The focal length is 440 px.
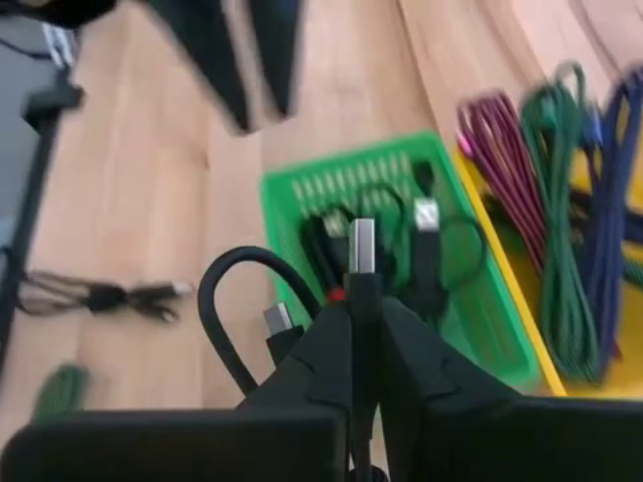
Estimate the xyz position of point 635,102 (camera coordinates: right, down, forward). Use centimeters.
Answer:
(16.2, -7.2, 22.4)

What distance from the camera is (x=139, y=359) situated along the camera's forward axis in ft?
0.936

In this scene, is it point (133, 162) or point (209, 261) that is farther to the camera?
point (133, 162)

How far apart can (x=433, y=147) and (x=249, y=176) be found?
5.81 inches

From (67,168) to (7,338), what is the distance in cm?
15.1

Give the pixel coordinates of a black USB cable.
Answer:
(209, 299)

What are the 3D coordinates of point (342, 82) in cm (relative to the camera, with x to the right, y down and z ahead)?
(1.8, -13.6, 37.4)

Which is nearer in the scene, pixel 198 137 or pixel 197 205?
pixel 197 205

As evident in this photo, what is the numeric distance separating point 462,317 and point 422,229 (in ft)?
0.201

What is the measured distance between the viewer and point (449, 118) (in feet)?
1.110

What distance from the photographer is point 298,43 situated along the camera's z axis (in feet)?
0.464

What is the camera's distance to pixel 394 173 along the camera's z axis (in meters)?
0.277

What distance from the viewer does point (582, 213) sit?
234mm

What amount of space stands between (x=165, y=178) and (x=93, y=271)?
9.1 centimetres

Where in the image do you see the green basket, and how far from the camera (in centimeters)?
[390, 220], 28.5 centimeters

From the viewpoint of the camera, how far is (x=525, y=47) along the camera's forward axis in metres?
0.360

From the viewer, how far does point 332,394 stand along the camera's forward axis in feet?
0.200

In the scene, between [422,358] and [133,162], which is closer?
[422,358]

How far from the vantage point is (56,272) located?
1.075 ft
